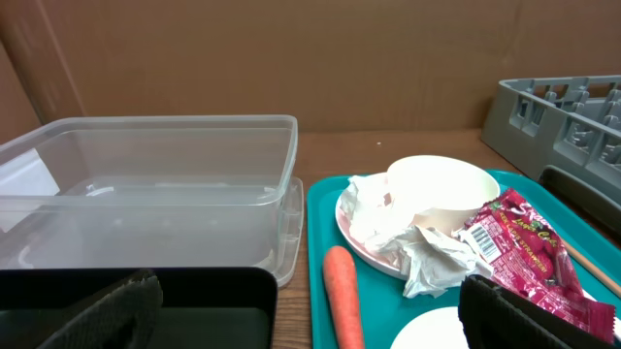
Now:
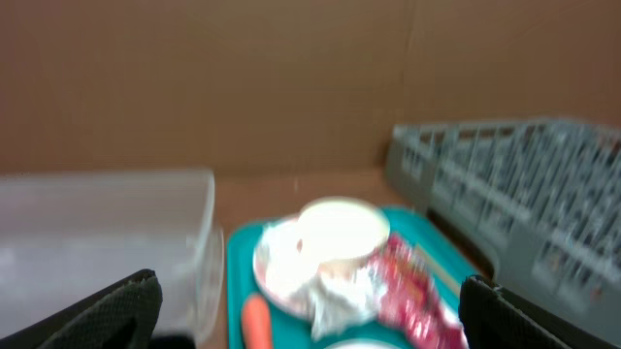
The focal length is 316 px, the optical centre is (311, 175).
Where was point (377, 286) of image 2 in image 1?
[487, 247]
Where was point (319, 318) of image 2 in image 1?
[415, 274]
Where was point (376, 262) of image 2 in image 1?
[486, 220]
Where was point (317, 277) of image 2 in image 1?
[413, 228]
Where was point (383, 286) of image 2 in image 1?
[495, 248]
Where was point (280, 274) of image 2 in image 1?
[367, 227]
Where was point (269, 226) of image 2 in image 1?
[355, 176]
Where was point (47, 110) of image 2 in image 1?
[143, 62]
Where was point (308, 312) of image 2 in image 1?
[400, 267]
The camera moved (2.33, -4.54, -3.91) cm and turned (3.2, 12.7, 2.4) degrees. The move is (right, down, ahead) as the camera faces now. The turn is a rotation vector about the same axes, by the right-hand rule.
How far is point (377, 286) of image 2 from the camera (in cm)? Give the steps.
Match in image 1: (487, 247)
Lens distortion: small
With the camera's turn undone = (487, 247) rotated by (-3.2, -12.7, -2.4) degrees = (409, 253)
Shift in y = 253 - 286 = -33 px
Pixels from centre = 253 - 175 = 78 px
Depth = (focal length * move down - pixels from centre * move ahead) / shift = (316 * (-4.54) - 78 * (-3.91)) / (-33) = (-1434.64 - (-304.98)) / (-33) = -1129.66 / (-33) = 34.2 cm
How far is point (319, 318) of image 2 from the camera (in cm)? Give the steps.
Match in image 1: (415, 274)
Lens distortion: small
With the camera's turn undone = (415, 274) rotated by (-3.2, -12.7, -2.4) degrees = (347, 286)
Shift in y = 286 - 318 = -32 px
Pixels from centre = 286 - 175 = 111 px
Depth = (focal length * move down - pixels from centre * move ahead) / shift = (316 * (-4.54) - 111 * (-3.91)) / (-32) = (-1434.64 - (-434.01)) / (-32) = -1000.63 / (-32) = 31.3 cm
